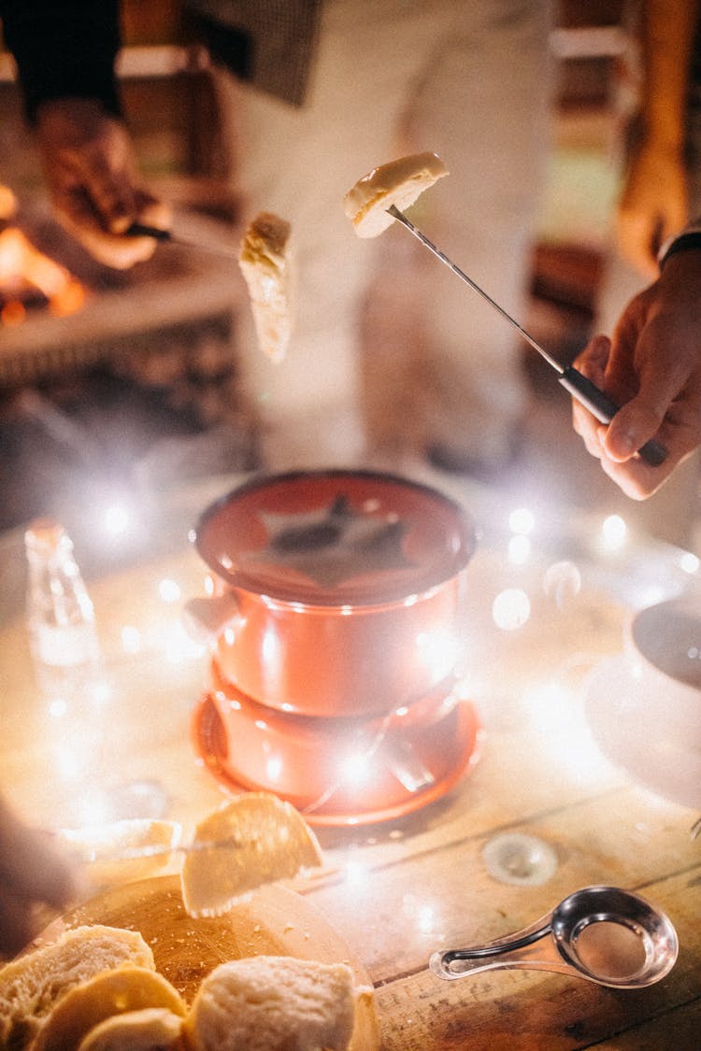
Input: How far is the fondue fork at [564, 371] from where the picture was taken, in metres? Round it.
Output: 0.71 metres
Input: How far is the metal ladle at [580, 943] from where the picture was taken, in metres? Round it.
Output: 0.66 metres
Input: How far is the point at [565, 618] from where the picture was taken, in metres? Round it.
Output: 0.91 metres
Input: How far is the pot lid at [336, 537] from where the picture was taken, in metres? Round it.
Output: 0.79 metres
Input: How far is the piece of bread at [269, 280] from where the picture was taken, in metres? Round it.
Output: 0.77 metres
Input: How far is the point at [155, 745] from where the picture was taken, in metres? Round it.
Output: 0.79 metres
